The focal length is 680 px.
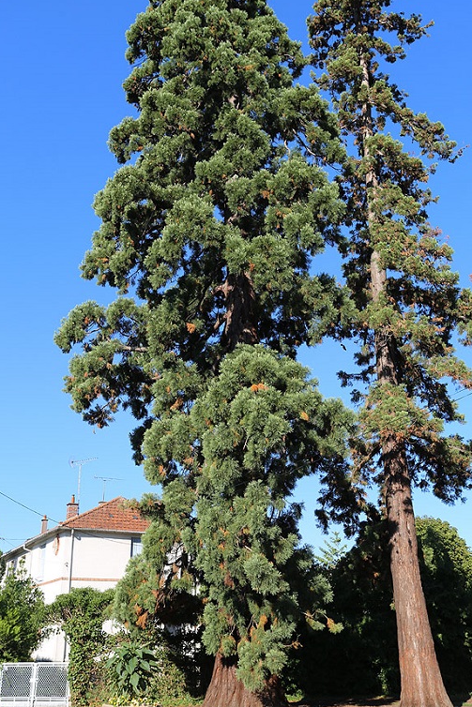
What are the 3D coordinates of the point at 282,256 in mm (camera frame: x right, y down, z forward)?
(1014, -2104, 14631)

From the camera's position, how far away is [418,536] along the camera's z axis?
23736 millimetres

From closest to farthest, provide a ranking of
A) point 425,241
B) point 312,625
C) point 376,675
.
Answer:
point 312,625 → point 425,241 → point 376,675

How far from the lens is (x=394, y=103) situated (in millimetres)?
19032

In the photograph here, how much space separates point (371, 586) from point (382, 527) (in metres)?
2.73

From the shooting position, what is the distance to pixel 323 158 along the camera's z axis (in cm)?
1800

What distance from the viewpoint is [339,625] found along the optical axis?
14.5 metres

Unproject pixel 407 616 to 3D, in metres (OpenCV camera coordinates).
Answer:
(3.79, 5.81, 15.19)

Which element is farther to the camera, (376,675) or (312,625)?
(376,675)

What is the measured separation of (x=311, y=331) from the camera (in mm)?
15826

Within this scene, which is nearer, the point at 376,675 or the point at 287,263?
the point at 287,263

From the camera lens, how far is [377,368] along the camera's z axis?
1731 centimetres

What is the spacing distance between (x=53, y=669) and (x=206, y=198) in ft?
47.1

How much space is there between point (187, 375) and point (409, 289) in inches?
244

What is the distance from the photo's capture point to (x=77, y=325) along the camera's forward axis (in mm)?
17424

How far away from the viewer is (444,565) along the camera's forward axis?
21.0 m

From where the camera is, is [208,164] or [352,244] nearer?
[208,164]

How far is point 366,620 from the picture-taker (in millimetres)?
20264

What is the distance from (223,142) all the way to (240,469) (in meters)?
8.62

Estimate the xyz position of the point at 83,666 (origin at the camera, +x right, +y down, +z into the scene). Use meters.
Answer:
(-4.30, 8.84, 19.38)

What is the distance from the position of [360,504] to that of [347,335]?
443cm

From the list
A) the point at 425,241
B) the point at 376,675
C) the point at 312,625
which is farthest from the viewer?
the point at 376,675

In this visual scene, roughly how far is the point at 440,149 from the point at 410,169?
3.91 ft
